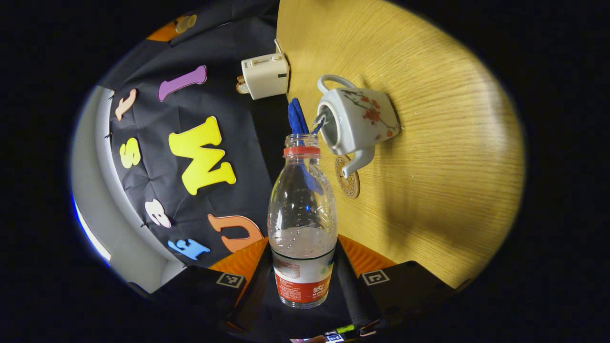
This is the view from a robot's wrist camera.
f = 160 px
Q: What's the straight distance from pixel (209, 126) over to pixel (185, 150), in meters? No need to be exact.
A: 0.18
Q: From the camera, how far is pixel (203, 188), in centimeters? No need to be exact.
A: 59
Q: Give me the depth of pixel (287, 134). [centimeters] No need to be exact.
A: 60
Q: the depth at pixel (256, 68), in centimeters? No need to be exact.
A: 33
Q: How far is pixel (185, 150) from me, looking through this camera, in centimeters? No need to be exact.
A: 53
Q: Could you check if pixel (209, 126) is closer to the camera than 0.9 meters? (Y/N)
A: Y
